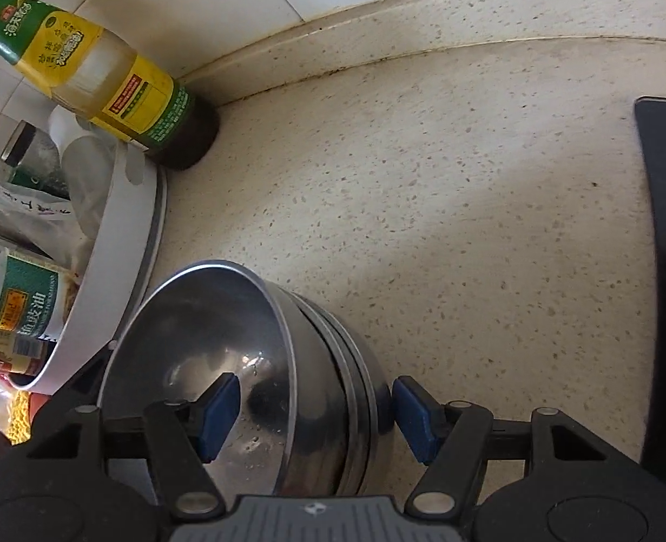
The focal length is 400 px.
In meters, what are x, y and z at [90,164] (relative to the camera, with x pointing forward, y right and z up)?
(0.309, -0.219, 0.099)

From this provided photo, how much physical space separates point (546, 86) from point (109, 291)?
335 millimetres

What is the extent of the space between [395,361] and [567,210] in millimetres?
113

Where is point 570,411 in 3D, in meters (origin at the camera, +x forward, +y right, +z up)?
(0.143, 0.102, -0.058)

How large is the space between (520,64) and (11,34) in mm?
342

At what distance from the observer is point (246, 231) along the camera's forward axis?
0.275 meters

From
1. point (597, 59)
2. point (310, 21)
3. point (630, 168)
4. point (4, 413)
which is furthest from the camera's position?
point (4, 413)

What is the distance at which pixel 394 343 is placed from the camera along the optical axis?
0.195 metres

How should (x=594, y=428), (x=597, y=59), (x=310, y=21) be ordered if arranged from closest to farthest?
1. (x=594, y=428)
2. (x=597, y=59)
3. (x=310, y=21)

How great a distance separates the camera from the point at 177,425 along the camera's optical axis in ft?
0.260

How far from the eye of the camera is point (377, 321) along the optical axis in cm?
20.4

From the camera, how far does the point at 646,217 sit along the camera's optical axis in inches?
5.81

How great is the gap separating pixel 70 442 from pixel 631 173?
0.240 meters

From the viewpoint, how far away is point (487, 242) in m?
0.187

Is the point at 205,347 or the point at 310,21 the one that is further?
the point at 310,21

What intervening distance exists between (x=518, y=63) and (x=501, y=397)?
19.6 centimetres

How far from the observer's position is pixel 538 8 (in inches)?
7.25

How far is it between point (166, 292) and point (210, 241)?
143 millimetres

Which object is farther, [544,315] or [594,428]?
[544,315]

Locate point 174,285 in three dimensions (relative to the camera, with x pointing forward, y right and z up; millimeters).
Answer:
(154, -64, -6)

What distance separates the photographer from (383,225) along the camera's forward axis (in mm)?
221

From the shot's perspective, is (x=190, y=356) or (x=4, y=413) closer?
(x=190, y=356)

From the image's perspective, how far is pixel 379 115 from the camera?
24.9 cm
